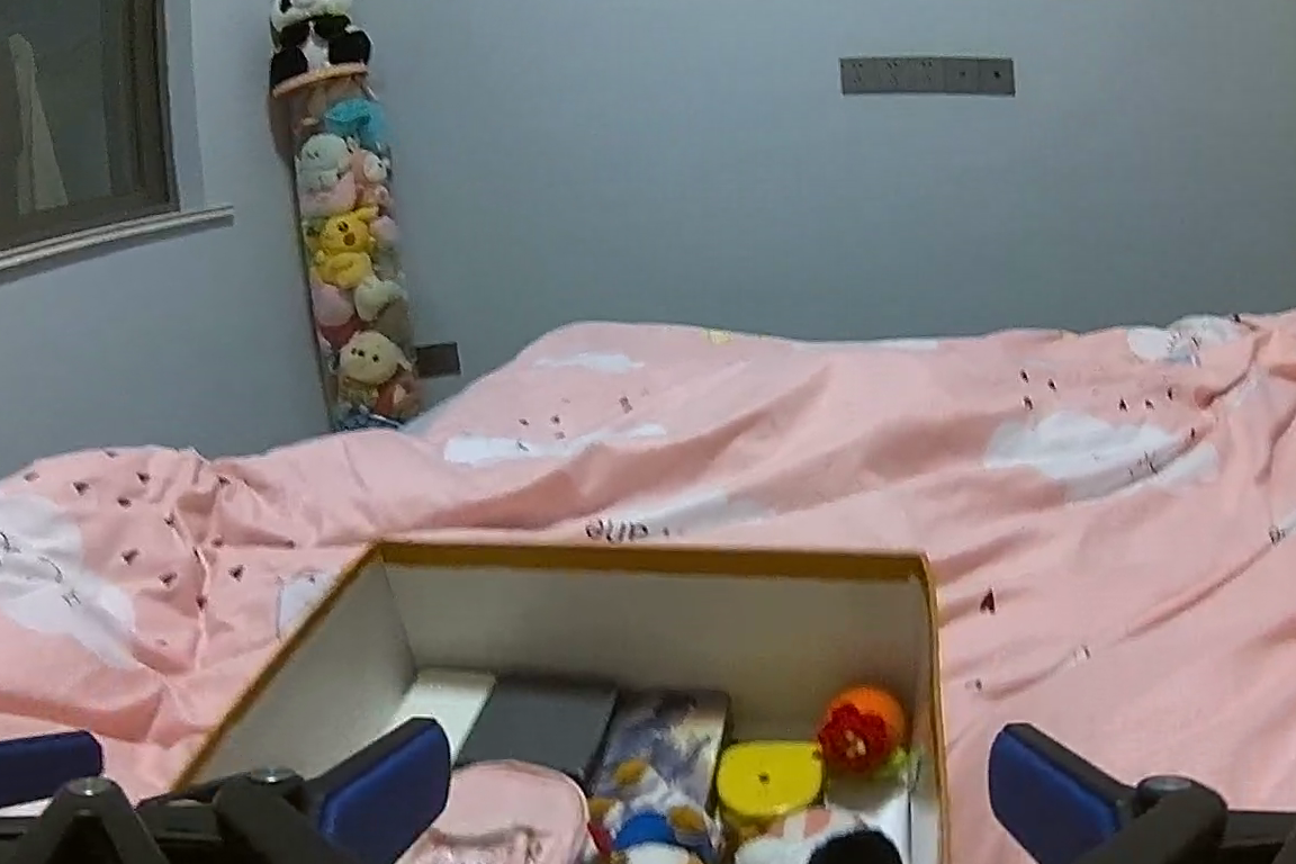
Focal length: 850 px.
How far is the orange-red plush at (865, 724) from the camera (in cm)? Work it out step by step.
True size ≈ 4.7 cm
Opposite edges: (853, 779), (874, 685)
Size in the image = √((874 − 853)² + (779 − 685)²) = 96 px
Distance from the camera = focal length × true size / size in the image = 850 × 4.7 / 96 = 41.6 cm
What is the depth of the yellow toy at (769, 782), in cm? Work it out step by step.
True size ≈ 5.2 cm
Opposite edges: (716, 782), (822, 782)
Size in the image = 822 − 716 = 106 px
Distance from the camera = focal length × true size / size in the image = 850 × 5.2 / 106 = 41.7 cm
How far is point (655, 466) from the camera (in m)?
0.698
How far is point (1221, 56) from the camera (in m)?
1.562
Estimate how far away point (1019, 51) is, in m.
1.717
